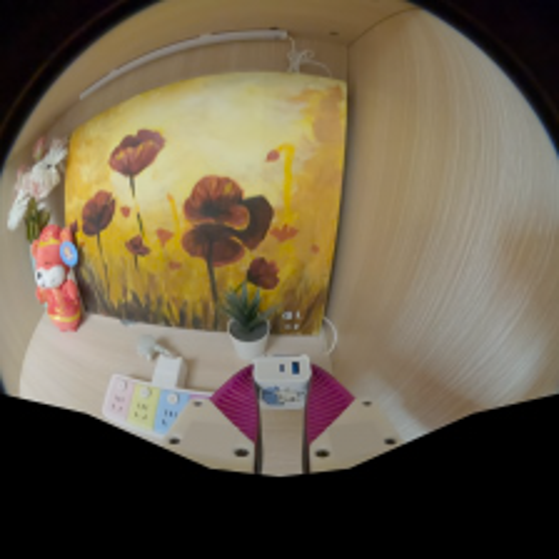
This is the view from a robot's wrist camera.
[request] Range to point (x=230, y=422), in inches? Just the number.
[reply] 3.2
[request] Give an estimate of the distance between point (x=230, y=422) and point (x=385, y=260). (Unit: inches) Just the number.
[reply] 6.9
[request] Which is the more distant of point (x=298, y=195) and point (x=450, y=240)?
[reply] point (x=298, y=195)
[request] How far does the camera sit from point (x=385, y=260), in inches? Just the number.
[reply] 7.2
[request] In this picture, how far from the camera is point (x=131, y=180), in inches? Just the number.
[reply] 9.2
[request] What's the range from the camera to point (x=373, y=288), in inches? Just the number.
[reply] 8.1
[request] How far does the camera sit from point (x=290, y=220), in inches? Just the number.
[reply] 10.8
